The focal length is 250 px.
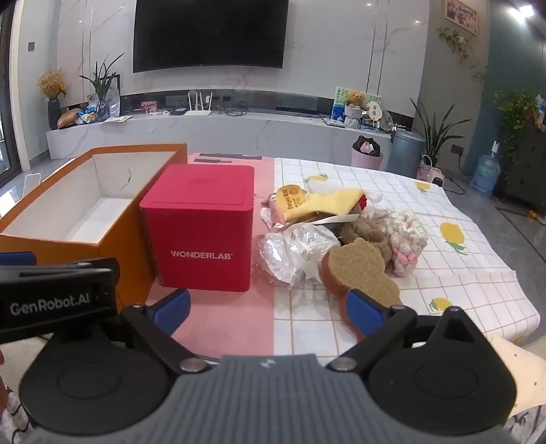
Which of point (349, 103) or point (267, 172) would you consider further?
point (349, 103)

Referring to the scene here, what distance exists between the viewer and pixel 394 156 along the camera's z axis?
161.7cm

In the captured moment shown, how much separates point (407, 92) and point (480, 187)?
1.215 m

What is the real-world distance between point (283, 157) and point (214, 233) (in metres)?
1.659

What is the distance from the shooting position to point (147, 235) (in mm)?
256

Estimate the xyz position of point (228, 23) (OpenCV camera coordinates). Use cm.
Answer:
(-29.1, -148.1, 137.4)

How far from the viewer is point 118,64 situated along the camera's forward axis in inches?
61.71

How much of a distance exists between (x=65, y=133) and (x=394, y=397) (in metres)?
2.645

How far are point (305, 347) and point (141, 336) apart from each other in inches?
8.57

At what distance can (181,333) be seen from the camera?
0.249 meters

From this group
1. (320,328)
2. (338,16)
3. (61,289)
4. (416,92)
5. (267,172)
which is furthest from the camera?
(416,92)

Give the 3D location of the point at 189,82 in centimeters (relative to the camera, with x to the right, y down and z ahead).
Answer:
(-63.6, -116.9, 172.7)

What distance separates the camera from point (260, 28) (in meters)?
1.402

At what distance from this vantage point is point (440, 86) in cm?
161.6

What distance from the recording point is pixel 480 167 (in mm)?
1834

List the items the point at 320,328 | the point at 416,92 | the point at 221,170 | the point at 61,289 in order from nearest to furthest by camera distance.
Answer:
the point at 61,289 → the point at 320,328 → the point at 221,170 → the point at 416,92

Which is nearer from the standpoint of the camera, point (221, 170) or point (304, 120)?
point (221, 170)

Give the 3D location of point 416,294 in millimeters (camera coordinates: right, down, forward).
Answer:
(211, 93, 315)

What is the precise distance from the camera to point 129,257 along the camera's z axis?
0.239 meters

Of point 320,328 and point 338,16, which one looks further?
point 338,16

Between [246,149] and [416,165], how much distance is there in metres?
1.249

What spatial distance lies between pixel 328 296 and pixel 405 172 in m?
1.661

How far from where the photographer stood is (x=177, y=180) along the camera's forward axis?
0.935ft
